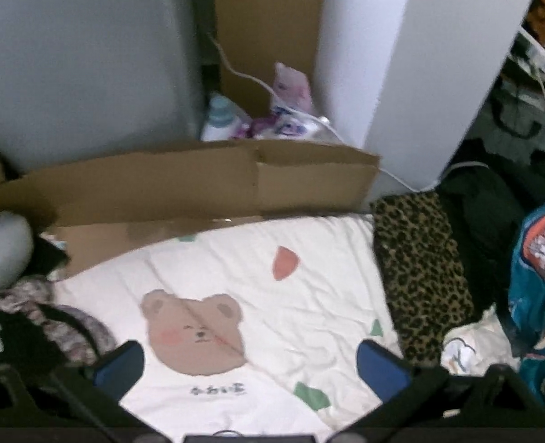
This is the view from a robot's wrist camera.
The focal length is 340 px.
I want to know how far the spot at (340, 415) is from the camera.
I'd estimate 56.8 cm.
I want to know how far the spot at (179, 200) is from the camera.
I'd estimate 73.7 cm.
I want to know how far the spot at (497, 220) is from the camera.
I'd estimate 68.6 cm.
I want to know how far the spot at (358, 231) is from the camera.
I'd estimate 76.6 cm.
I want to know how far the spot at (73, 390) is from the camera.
I'd estimate 6.7 cm.
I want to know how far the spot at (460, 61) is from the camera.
I'd estimate 47.4 cm.
